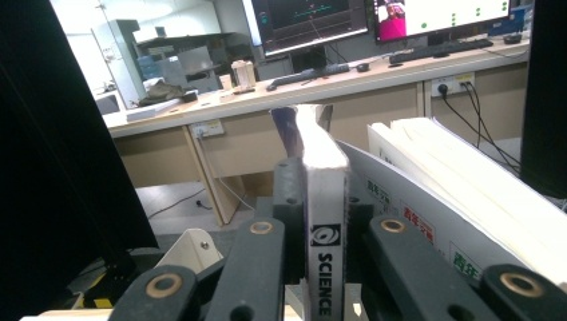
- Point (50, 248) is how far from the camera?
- About 1.303 m from the camera.
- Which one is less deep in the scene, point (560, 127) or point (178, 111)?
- Point (560, 127) is closest.
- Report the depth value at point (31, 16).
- It's about 1.094 m away.
